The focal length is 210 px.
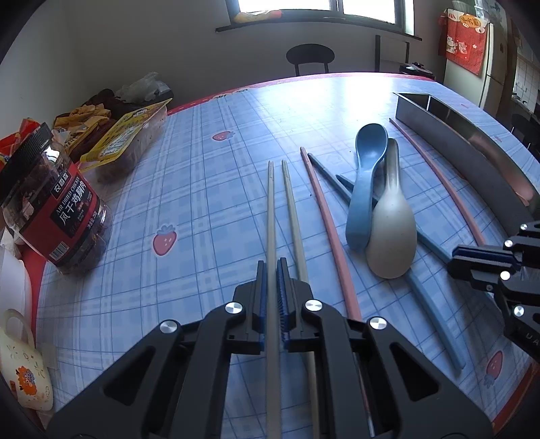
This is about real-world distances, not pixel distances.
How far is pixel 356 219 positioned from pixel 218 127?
0.231 metres

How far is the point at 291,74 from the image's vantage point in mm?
995

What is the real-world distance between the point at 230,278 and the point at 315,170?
121 millimetres

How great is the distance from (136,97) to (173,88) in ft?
0.919

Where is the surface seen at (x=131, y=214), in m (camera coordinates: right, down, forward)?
(-0.147, -0.003, 0.185)

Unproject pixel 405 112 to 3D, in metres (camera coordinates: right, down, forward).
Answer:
(0.189, -0.145, 0.217)

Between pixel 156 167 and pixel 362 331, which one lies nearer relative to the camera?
pixel 362 331

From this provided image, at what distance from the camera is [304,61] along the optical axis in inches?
32.28

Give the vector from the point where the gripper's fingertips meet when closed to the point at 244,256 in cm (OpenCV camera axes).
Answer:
(-1.7, -0.7, 0.9)

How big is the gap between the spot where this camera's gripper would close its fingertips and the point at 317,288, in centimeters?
3.2

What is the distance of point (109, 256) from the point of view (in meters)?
0.153

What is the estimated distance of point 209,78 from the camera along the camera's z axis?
0.889 metres

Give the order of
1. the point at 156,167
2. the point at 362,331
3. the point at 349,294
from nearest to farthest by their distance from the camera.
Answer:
1. the point at 362,331
2. the point at 349,294
3. the point at 156,167

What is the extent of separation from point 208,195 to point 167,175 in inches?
2.95

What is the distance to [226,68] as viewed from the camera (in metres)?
0.875

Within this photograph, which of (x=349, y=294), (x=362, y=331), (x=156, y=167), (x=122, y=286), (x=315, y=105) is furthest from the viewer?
(x=315, y=105)

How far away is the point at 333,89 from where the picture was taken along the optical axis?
0.330 meters

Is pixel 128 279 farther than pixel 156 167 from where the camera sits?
No

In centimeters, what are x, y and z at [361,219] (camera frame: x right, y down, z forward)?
(6.0, 0.2, 12.6)

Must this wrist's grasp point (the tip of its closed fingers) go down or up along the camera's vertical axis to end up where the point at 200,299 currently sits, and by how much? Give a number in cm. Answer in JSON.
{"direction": "down", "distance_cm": 1.9}

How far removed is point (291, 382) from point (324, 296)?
55 mm

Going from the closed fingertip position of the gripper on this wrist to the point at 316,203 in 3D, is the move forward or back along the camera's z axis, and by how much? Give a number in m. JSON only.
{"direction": "forward", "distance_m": 0.031}

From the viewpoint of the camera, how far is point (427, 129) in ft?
0.626

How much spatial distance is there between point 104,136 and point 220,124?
0.222m

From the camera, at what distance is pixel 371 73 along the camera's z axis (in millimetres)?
422

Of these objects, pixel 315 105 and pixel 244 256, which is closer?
pixel 244 256

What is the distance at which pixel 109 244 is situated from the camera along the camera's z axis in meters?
0.163
